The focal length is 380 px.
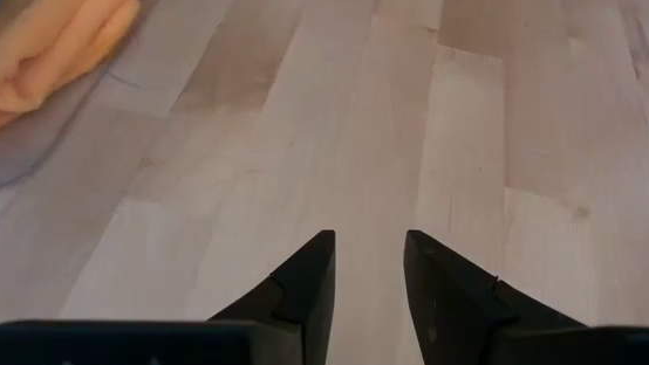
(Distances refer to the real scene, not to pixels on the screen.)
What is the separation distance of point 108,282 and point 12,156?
87mm

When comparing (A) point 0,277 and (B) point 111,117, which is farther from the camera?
(B) point 111,117

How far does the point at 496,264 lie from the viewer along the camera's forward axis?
0.592 feet

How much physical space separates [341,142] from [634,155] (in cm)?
17.8

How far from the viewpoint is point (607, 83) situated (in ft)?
0.815

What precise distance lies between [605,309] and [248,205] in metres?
0.177

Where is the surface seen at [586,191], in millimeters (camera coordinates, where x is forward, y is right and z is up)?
(205, 146, -5)

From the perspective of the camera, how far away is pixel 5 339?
0.036 m

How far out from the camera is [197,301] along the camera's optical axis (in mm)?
164

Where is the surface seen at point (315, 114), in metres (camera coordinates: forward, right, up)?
(0.217, -0.005, 0.039)

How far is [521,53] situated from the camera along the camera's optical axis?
0.256 meters

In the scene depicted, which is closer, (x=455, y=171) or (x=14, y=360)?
(x=14, y=360)

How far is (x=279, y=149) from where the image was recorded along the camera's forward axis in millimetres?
204

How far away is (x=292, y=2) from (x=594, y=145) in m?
0.215

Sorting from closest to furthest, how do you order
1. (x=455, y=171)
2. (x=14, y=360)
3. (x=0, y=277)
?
1. (x=14, y=360)
2. (x=0, y=277)
3. (x=455, y=171)

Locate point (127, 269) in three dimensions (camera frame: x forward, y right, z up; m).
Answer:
(0.169, -0.087, -0.038)

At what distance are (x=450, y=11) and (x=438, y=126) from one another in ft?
0.360

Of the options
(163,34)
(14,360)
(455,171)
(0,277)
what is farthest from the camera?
(163,34)

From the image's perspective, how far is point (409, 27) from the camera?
26.0 centimetres

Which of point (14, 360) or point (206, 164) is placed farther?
point (206, 164)

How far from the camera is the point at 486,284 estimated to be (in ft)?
0.231

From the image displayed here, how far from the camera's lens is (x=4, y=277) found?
0.536ft
